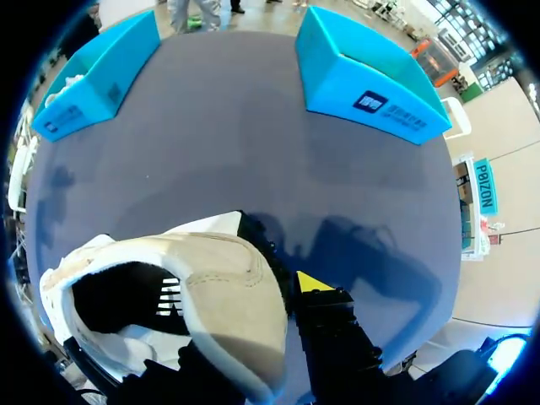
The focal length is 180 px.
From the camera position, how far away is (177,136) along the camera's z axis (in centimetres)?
24.1

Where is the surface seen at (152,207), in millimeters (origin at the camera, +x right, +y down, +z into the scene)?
(-196, 0, 218)

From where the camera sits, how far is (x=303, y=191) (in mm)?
276

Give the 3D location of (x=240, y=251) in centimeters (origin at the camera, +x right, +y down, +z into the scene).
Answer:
(-2.1, 2.3, 8.9)

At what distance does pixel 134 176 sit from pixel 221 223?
0.229 metres

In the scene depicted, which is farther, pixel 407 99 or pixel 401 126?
pixel 401 126

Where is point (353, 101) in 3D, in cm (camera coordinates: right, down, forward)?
(13.2, -19.2, 26.2)

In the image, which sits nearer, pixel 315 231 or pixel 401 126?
pixel 315 231

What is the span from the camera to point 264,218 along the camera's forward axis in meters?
0.256

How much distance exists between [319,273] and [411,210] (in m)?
0.271

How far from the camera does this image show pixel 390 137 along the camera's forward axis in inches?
13.84

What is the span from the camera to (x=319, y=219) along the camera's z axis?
0.275 m

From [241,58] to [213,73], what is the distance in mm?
83

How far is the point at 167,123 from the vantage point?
0.239 metres

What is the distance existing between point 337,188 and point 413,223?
0.225 m

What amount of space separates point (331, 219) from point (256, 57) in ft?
1.292

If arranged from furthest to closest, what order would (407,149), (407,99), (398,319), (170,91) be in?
(407,149)
(398,319)
(170,91)
(407,99)

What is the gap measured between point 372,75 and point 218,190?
0.970ft

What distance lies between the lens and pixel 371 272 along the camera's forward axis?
285 mm

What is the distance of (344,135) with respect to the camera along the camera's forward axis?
1.033 feet

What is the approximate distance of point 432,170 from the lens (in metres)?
0.390

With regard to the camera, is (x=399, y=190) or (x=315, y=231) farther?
(x=399, y=190)

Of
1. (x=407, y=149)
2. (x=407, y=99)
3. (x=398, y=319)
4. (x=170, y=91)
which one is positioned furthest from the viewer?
(x=407, y=149)
